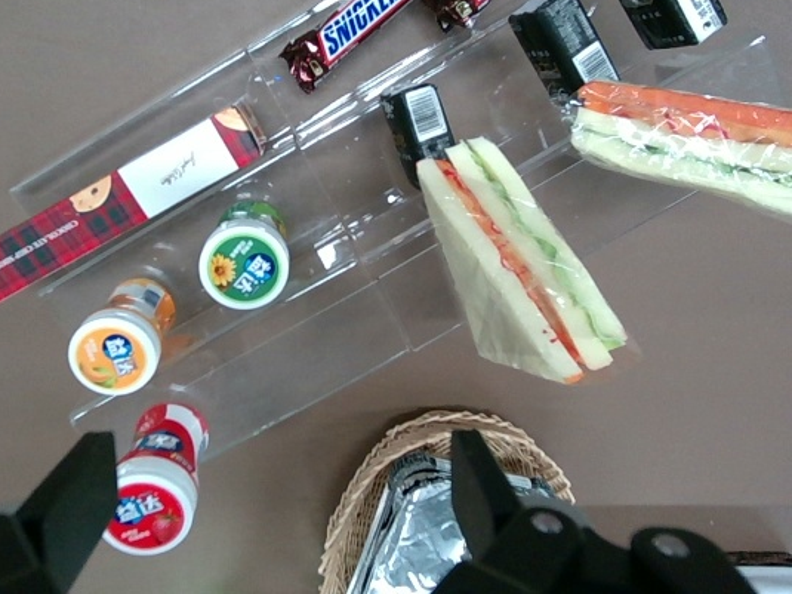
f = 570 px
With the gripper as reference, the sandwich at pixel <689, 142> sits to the right.
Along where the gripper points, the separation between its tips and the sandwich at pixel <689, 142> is 6.6 inches.
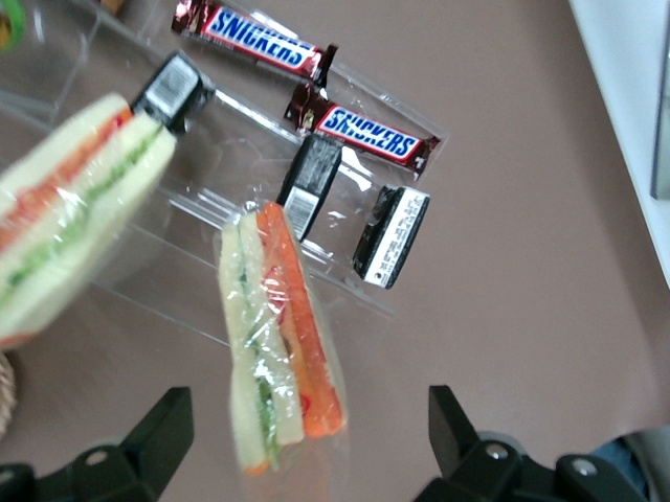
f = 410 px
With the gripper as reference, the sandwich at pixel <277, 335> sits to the left.
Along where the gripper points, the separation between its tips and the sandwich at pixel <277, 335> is 2.3 inches.
